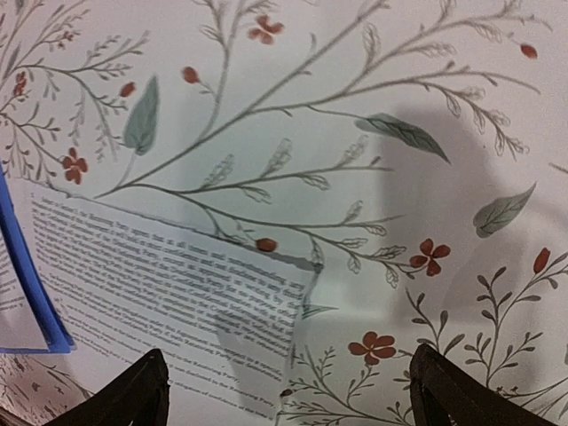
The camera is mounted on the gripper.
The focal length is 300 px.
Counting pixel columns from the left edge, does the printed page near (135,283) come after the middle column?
no

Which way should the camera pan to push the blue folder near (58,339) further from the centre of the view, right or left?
right

